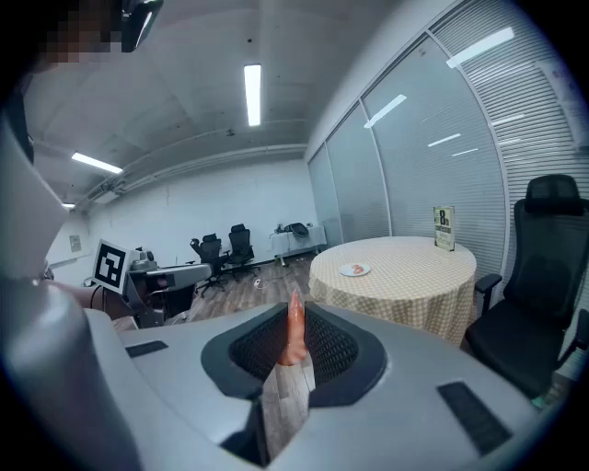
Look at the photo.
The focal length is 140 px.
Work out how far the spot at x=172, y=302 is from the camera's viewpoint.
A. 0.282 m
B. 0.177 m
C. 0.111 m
B. 0.177 m
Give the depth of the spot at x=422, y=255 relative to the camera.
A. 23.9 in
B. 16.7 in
A. 23.9 in
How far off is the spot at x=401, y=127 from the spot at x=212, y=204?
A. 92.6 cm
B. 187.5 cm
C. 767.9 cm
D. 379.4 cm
D. 379.4 cm
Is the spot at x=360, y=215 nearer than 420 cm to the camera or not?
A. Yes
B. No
A. Yes
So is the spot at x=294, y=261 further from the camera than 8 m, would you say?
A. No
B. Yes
A. No
